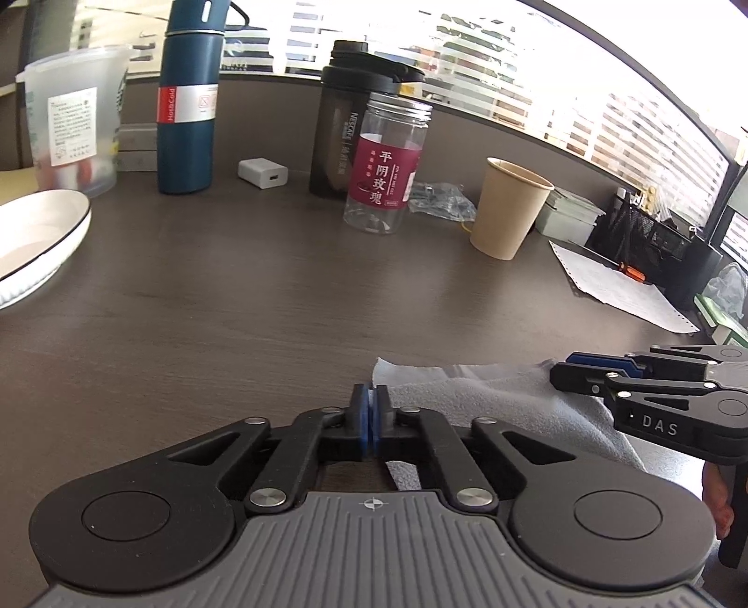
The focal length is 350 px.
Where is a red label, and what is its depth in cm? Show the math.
Pixel: (383, 170)
Edges: (353, 167), (412, 182)
Apparent size = sqrt((412 - 353)**2 + (182 - 167)**2) = 61 px
Actual size ~ 5.6 cm
Depth = focal length * actual size / apparent size = 350 * 5.6 / 61 = 32.1 cm
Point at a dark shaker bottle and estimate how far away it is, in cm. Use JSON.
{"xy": [354, 75], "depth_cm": 29.5}
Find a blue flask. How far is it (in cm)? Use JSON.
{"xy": [193, 43], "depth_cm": 23.2}
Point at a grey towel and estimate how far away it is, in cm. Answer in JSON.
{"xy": [520, 395], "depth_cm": 19.8}
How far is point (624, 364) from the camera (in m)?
0.177
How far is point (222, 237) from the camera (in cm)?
27.7
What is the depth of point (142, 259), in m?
0.230
